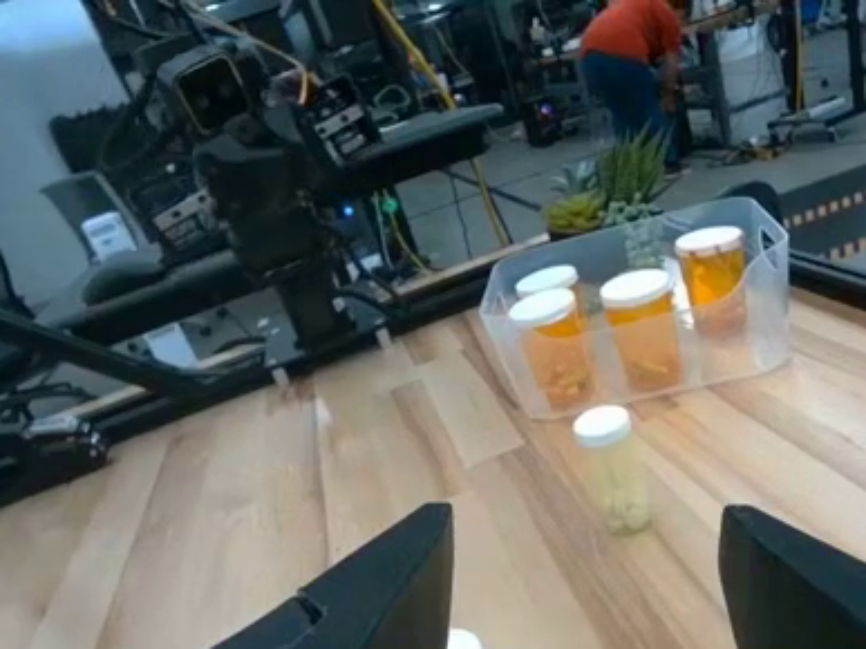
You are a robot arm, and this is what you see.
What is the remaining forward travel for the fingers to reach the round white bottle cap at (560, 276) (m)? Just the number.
0.436
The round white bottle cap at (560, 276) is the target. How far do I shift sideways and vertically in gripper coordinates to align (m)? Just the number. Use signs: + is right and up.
(0.013, -0.042)
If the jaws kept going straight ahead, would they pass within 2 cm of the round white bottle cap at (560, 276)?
no
